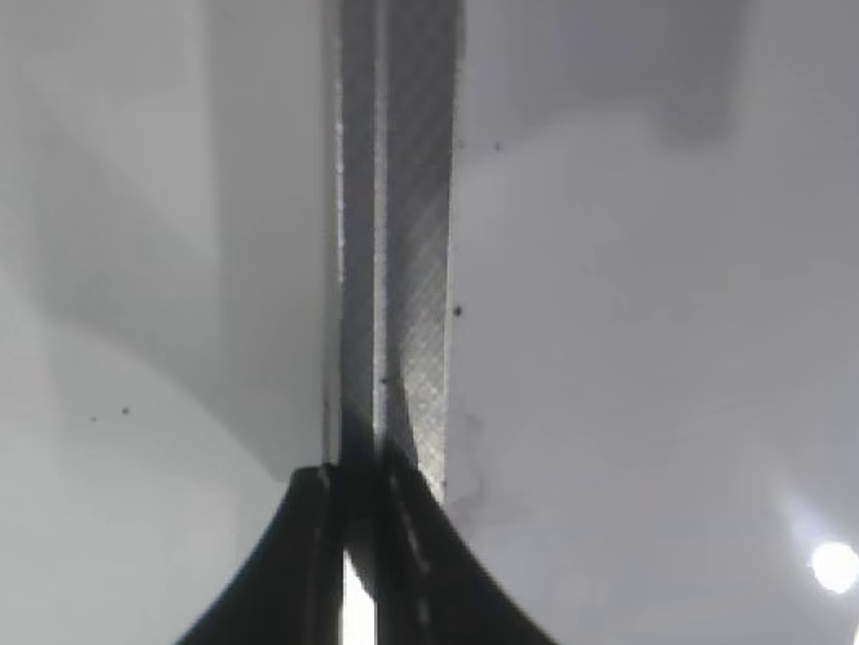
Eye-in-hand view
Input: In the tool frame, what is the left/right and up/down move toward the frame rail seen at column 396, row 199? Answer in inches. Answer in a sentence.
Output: The gripper is lined up with the frame rail seen at column 396, row 199 once it moves 0.2 inches right and 2.0 inches up.
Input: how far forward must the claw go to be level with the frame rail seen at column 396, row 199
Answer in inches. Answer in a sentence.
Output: Depth-wise, along the approach, the frame rail seen at column 396, row 199 lies in front of the fingers by 0.5 inches.
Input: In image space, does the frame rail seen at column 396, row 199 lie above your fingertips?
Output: Yes.
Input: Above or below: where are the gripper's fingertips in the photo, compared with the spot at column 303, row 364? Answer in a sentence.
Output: In the photo, the gripper's fingertips are below the spot at column 303, row 364.
